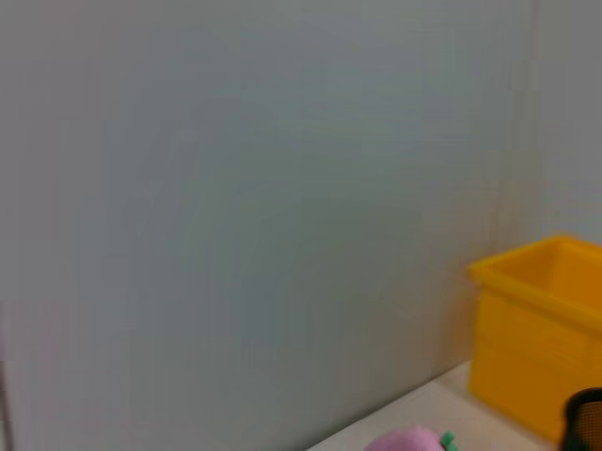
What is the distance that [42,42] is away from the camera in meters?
0.221

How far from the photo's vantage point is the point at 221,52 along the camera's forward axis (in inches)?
10.77

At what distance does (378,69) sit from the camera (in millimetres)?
348

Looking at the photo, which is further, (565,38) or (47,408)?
(565,38)

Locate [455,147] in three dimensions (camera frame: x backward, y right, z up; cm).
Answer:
(-42.9, 12.0, 6.0)

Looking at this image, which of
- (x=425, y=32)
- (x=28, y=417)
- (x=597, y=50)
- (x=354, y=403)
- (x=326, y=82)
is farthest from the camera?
(x=597, y=50)

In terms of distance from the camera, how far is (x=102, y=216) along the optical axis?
0.259 meters

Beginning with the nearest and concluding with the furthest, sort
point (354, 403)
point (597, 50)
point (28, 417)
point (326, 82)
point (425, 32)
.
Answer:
point (28, 417) < point (326, 82) < point (425, 32) < point (354, 403) < point (597, 50)

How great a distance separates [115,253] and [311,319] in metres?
0.154

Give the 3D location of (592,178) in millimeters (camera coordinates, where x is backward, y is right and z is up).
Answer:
(-615, 317, 52)

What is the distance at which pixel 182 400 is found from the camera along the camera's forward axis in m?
0.326

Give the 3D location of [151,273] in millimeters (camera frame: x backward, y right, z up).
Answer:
(-286, -71, -23)

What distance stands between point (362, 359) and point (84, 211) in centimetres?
25.3

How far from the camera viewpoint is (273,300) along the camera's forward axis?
34.9cm

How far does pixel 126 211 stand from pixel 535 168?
0.394 metres

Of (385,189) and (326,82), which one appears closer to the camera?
(326,82)

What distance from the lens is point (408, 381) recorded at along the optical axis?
1.598 ft

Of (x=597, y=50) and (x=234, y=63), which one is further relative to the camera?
(x=597, y=50)

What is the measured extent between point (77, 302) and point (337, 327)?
190 mm

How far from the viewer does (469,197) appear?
0.463 meters

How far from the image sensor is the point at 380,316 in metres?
0.430

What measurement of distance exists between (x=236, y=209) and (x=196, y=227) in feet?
0.084
